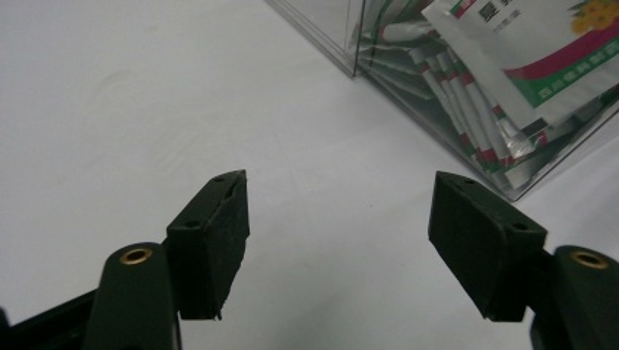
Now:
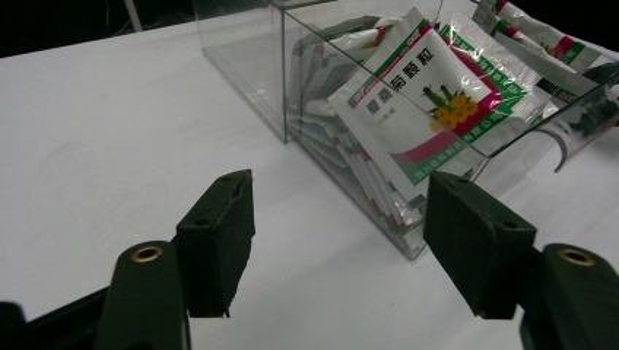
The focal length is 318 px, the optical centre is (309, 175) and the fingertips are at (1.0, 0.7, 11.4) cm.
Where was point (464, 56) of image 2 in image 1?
out of view
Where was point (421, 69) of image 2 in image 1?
out of view
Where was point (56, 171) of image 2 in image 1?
[109, 98]
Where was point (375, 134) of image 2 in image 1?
[486, 48]
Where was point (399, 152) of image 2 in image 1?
[517, 67]
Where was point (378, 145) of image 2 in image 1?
[488, 61]
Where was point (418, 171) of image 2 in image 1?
[542, 88]
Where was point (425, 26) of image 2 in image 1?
out of view
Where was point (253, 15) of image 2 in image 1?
out of view
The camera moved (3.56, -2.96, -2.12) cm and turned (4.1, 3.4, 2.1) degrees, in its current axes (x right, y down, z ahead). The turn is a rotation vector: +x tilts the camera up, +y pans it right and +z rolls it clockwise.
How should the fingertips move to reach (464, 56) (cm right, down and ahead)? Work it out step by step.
Same point in image 1: out of view, so can't triangulate
Depth ≈ 17.7 cm
Right of the camera = (x − centre x) × depth / focal length = (464 − 309) × 17.7 / 318 = 8.6 cm
Down from the camera = (y − centre y) × depth / focal length = (56 − 175) × 17.7 / 318 = -6.6 cm
Offset = (right, down, depth) − fingertips = (8.6, -6.6, 17.7) − (1.0, 0.7, 11.4) = (7.6, -7.3, 6.3) cm
Between the fingers? no
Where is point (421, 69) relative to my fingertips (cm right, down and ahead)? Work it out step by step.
Same point in image 1: out of view, so can't triangulate
Depth ≈ 16.1 cm
Right of the camera = (x − centre x) × depth / focal length = (421 − 309) × 16.1 / 318 = 5.7 cm
Down from the camera = (y − centre y) × depth / focal length = (69 − 175) × 16.1 / 318 = -5.4 cm
Offset = (right, down, depth) − fingertips = (5.7, -5.4, 16.1) − (1.0, 0.7, 11.4) = (4.7, -6.1, 4.7) cm
Between the fingers? no
